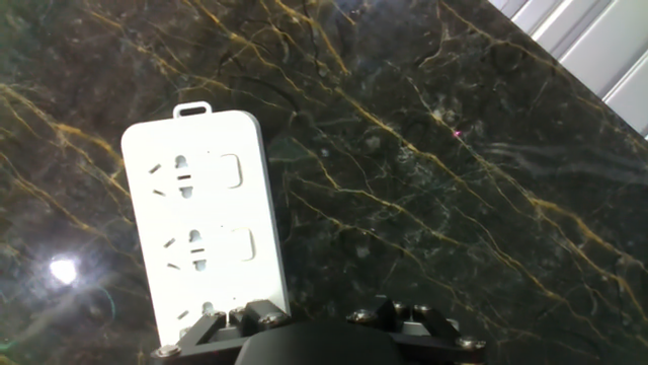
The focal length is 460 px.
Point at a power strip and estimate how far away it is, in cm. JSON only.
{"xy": [194, 160], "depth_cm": 25.0}
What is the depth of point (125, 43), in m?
0.270
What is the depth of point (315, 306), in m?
0.293
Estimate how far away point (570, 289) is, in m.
0.300
